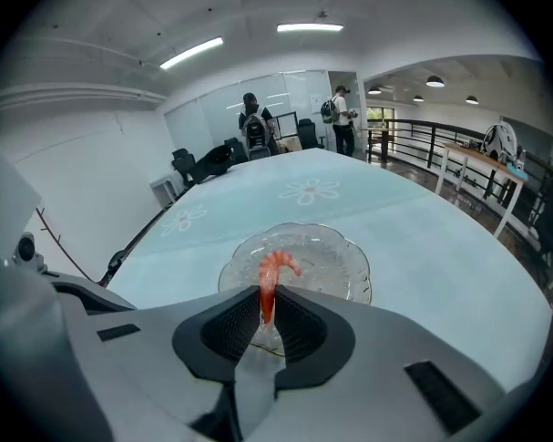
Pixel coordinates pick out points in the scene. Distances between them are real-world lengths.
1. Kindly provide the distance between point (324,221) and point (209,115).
3.8 m
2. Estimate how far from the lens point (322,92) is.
2.5 m
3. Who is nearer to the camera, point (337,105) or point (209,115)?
point (337,105)
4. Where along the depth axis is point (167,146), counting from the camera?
2.7 m
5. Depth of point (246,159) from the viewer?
3.0 m
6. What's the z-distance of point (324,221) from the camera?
0.2 m
